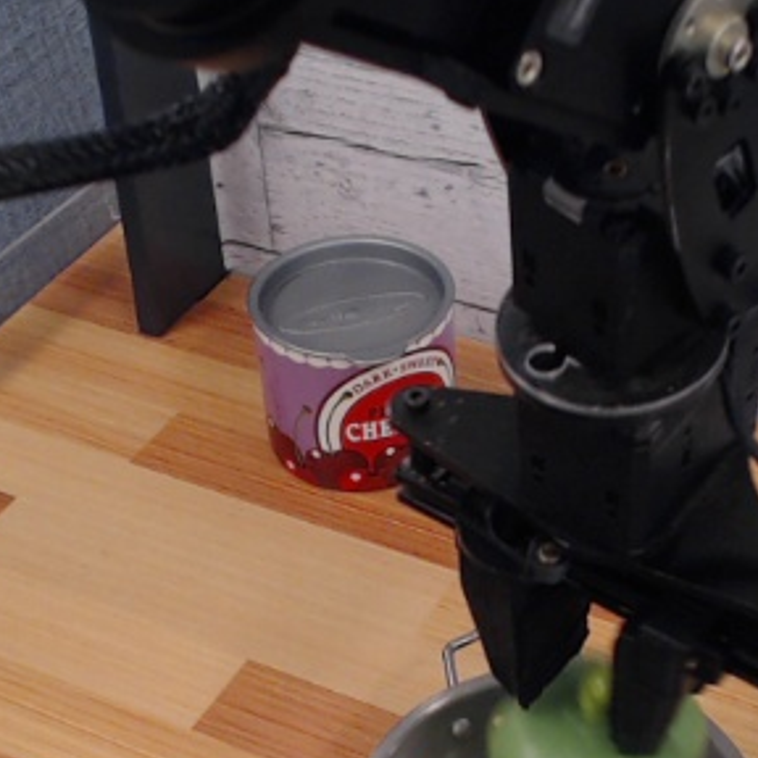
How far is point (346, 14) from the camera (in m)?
0.18
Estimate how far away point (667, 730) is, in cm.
33.0
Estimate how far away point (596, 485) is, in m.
0.29
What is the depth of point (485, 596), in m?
0.33
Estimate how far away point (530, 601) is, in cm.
34.0
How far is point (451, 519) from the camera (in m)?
0.34
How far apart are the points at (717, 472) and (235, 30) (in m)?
0.17
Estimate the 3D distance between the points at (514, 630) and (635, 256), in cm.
11.5
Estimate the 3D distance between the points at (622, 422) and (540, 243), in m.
0.03
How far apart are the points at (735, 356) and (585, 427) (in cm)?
3.4
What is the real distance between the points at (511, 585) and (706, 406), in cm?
6.0
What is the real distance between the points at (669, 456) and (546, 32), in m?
0.11
